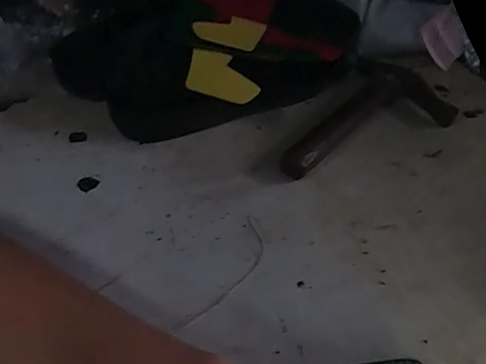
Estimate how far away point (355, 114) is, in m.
0.360
